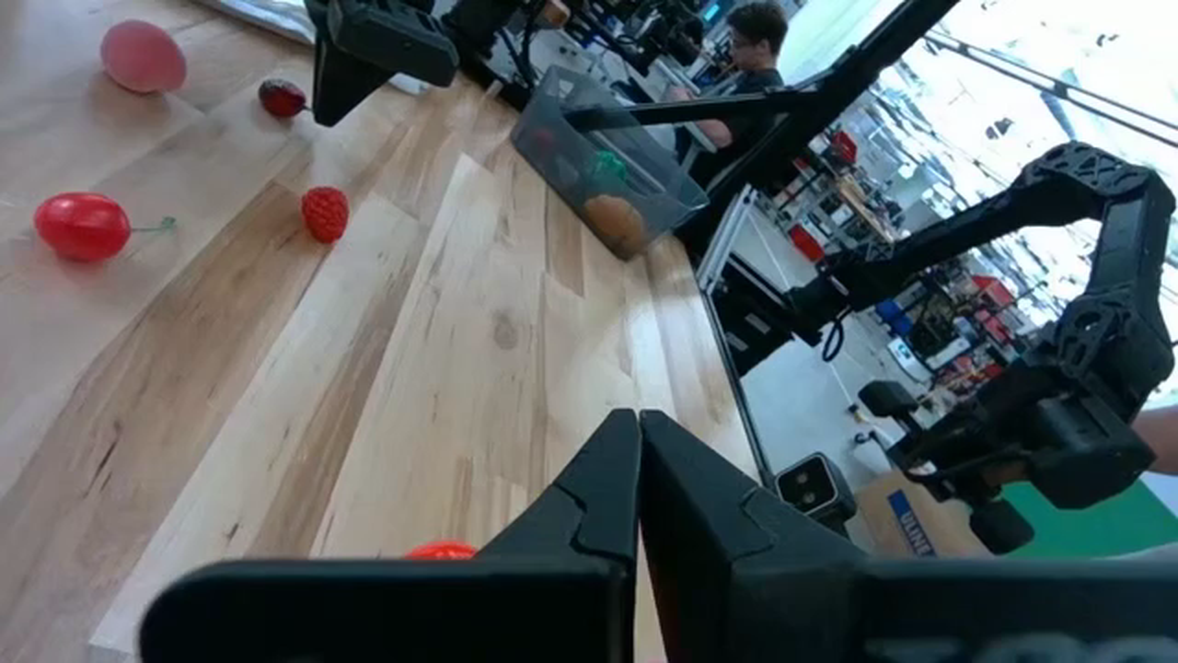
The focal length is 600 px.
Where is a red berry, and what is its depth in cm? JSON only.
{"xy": [324, 201], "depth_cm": 30.5}
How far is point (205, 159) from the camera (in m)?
0.291
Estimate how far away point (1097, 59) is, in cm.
377.1
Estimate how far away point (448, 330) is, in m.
0.335
